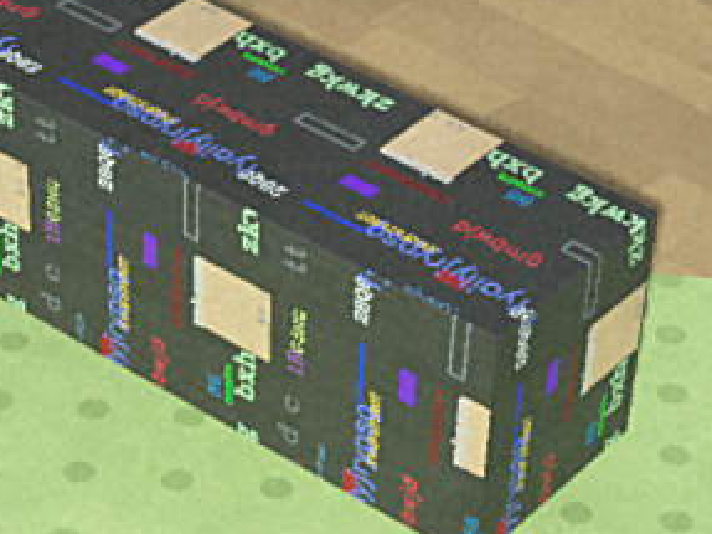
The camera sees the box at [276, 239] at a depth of 25.4 inches.
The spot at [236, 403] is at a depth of 27.0 inches.
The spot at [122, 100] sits 26.9 inches from the camera.
